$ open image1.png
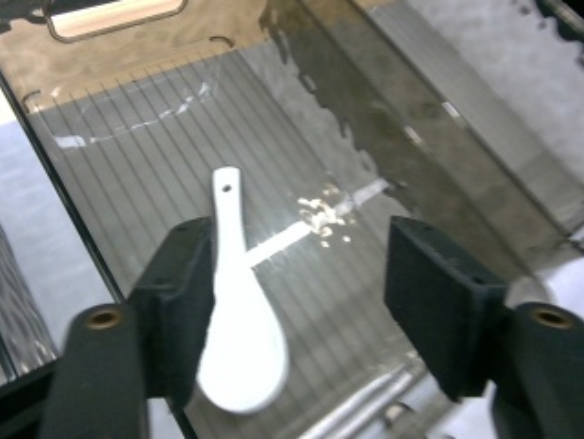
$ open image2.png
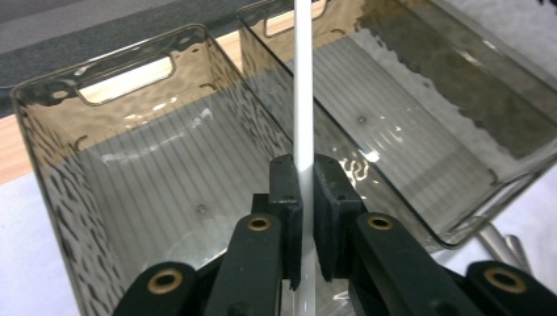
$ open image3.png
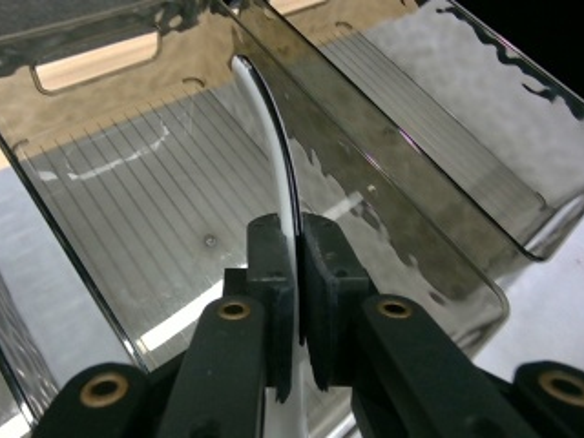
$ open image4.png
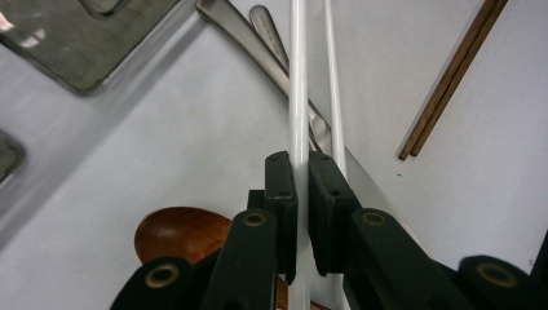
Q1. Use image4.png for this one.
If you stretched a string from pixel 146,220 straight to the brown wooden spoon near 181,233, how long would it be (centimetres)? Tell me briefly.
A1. About 1.7 centimeters, straight-line.

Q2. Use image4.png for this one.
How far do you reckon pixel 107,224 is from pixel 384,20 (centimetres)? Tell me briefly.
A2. ~20.8 centimeters

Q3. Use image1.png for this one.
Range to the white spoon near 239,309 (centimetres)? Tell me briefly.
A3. About 20.1 centimeters from the camera.

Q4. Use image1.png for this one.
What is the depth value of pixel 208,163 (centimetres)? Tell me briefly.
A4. The depth is 24.4 centimeters.

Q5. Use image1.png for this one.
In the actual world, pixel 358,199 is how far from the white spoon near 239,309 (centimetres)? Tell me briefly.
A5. roughly 10.8 centimeters

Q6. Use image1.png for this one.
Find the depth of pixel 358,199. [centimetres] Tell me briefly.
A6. Pixel 358,199 sits about 25.9 centimeters away.

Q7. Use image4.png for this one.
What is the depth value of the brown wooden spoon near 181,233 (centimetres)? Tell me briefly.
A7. 13.5 centimeters.

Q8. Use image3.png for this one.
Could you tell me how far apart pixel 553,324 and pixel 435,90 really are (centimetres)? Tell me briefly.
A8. roughly 21.4 centimeters

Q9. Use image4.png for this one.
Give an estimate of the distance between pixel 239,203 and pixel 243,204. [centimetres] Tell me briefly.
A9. Around 0.2 centimeters.

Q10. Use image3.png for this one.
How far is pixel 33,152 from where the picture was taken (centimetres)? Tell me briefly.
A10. Its depth is about 24.1 centimeters.

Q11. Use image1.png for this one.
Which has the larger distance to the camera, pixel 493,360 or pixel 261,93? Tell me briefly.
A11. My answer is pixel 261,93.

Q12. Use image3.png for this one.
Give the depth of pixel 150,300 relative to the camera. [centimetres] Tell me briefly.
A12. About 22.1 centimeters from the camera.

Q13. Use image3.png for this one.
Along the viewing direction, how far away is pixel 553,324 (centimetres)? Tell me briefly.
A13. I'd estimate 29.4 centimeters.

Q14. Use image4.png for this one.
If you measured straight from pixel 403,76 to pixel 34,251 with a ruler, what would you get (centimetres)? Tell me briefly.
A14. It comes to 22.8 centimeters.

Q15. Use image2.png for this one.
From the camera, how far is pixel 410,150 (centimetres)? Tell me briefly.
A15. Around 29.0 centimeters.

